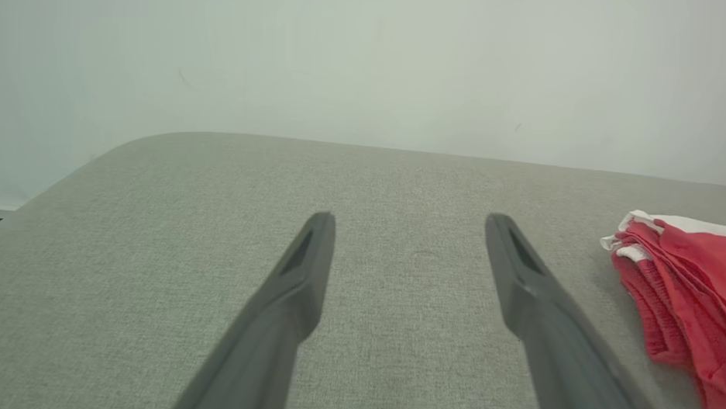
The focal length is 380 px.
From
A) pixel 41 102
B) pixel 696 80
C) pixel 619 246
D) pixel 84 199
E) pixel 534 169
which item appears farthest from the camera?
pixel 41 102

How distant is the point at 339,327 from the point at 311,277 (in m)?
0.16

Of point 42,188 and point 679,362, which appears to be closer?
point 679,362

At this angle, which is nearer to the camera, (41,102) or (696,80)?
(696,80)

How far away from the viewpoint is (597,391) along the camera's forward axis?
0.06m

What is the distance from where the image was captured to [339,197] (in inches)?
14.19

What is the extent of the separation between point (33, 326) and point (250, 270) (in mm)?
129

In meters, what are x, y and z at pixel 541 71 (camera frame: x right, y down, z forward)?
(0.312, -0.233, 0.623)

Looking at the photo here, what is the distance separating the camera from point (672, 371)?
8.51 inches

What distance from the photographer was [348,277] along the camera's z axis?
0.883ft

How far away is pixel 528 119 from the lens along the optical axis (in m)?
0.66

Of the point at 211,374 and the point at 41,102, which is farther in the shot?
the point at 41,102

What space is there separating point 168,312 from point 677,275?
0.33 m

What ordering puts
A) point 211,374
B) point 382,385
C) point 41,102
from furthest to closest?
point 41,102, point 382,385, point 211,374

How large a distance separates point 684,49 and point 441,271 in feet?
2.22

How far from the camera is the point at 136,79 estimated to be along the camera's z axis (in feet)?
2.17

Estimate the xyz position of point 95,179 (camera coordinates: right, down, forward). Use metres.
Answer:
(-0.270, -0.025, 0.394)

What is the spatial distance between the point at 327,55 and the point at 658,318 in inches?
22.76

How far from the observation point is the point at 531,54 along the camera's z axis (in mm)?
611

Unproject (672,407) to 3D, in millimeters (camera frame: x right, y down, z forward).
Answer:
(187, 123, 199)

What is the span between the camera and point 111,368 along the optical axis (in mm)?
209

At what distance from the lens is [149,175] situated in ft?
1.30

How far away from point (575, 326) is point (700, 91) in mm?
839
